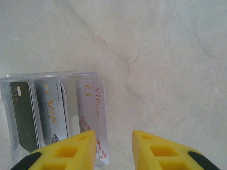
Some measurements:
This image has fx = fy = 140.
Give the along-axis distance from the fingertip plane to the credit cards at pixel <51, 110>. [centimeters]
Around 5.8cm forward.
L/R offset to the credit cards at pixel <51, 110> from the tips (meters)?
Probably 0.069m left.
